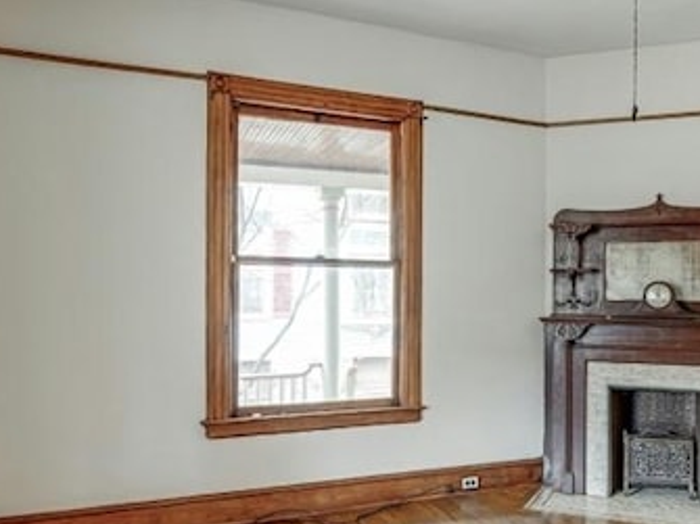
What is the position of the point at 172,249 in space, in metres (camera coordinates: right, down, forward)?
(-0.93, -0.06, 4.06)

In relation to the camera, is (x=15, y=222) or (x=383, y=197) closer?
(x=15, y=222)

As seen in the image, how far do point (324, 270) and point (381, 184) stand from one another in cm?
65

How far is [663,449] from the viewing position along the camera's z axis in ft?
14.1

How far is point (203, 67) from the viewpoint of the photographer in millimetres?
4172

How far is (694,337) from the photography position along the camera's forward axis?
13.3 ft

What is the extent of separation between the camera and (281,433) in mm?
4201

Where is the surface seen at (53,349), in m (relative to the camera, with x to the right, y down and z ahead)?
(-1.46, 0.45, 3.85)

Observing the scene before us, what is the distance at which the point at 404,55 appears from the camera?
4.57m

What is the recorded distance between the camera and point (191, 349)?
4.06m

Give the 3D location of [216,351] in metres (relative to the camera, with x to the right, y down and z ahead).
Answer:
(-0.71, 0.50, 4.09)

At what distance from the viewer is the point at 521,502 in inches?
169

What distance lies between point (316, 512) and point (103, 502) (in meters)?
1.14

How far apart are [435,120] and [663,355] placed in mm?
2056

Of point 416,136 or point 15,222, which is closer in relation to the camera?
point 15,222

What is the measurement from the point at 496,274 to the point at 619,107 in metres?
1.37

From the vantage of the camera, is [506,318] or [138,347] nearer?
[138,347]

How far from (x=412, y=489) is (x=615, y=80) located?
9.74ft

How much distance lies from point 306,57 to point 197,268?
1384 millimetres

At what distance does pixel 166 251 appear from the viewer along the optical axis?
405 centimetres

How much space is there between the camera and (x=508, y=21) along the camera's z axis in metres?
4.29
